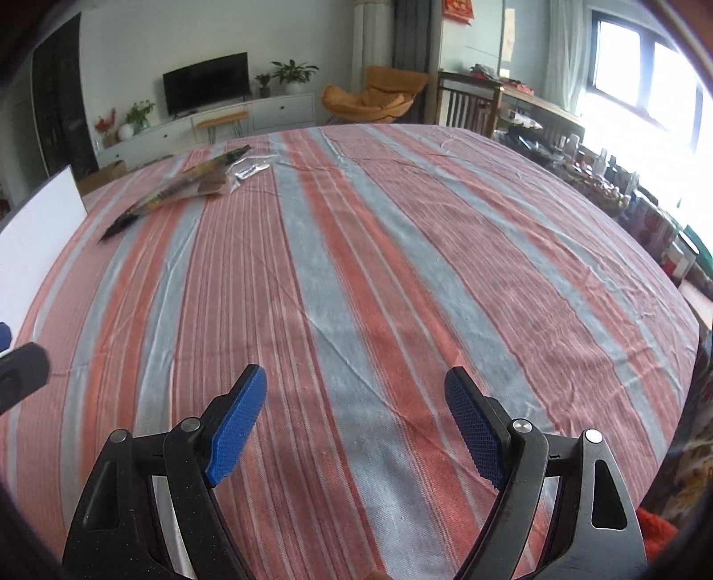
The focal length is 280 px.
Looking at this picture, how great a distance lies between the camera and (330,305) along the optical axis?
165 mm

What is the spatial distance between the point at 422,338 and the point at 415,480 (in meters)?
0.077

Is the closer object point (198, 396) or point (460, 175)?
point (198, 396)

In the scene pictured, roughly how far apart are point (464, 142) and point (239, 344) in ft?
1.825

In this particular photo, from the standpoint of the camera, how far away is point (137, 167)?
190.1 cm

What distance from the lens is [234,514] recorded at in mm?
81

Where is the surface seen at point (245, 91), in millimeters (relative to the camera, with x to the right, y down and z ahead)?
(-1035, -1961, 1964)

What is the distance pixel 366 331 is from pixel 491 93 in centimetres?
242.1

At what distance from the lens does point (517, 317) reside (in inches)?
6.25

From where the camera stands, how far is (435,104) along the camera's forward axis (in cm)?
186.0

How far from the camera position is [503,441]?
6.3cm

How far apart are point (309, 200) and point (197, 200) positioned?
5.46 inches

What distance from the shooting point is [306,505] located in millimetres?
88

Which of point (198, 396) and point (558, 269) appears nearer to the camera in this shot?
point (198, 396)

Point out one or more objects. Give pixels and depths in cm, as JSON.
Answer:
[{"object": "small silvery scrap", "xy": [252, 170], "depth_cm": 29.6}]

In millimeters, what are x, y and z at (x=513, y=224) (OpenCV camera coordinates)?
(166, -74, 243)

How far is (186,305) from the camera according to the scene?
16.2 cm

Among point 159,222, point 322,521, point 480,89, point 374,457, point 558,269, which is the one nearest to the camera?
point 322,521
